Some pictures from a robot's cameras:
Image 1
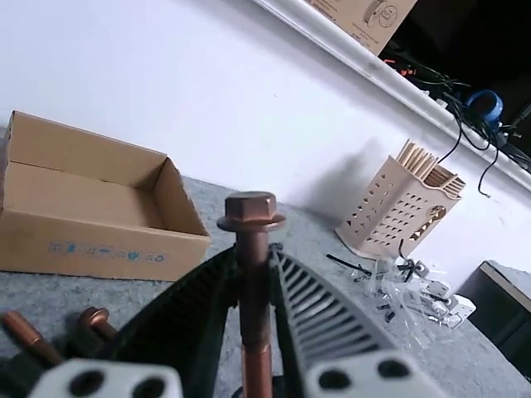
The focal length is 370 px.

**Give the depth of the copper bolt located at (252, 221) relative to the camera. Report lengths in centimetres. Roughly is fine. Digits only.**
11

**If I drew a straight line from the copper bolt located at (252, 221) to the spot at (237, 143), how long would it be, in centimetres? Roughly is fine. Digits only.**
45

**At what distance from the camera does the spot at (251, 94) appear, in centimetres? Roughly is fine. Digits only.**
52

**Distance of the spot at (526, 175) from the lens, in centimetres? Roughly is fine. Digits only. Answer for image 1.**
110

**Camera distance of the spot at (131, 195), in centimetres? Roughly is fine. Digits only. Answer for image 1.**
41

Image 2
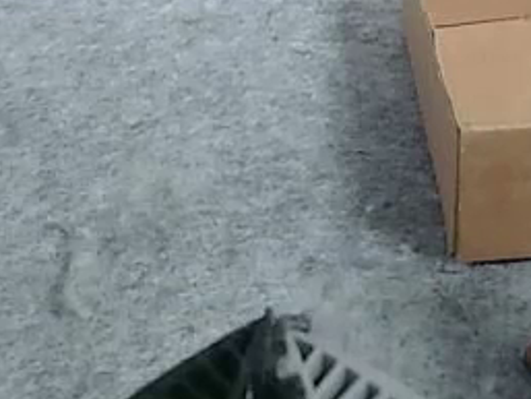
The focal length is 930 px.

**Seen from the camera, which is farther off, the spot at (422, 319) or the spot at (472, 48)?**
spot at (472, 48)

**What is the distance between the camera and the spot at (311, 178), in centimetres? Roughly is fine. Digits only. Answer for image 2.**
33

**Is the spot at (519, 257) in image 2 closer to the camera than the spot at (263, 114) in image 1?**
Yep.

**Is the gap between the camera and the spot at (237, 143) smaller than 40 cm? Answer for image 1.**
Nope.

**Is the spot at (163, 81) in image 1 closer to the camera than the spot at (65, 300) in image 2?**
Nope.

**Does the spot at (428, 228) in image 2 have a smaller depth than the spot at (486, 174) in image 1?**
Yep.

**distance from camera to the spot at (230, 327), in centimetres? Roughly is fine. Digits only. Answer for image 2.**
28

